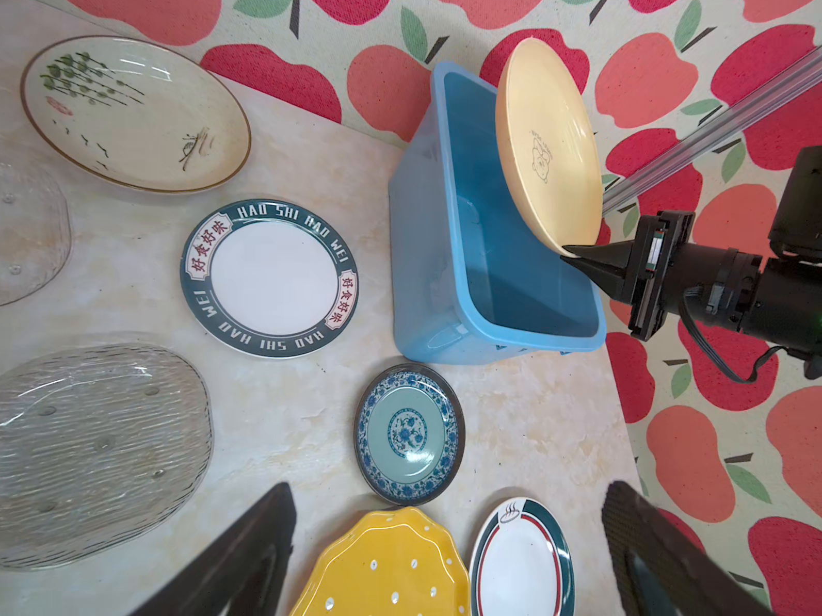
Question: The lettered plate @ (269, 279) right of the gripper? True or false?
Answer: false

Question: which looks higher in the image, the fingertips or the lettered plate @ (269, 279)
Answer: the lettered plate @ (269, 279)

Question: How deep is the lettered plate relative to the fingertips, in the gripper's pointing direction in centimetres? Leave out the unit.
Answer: 30.6

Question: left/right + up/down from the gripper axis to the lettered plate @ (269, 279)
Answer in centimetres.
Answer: 20.5 to the left, 7.0 down

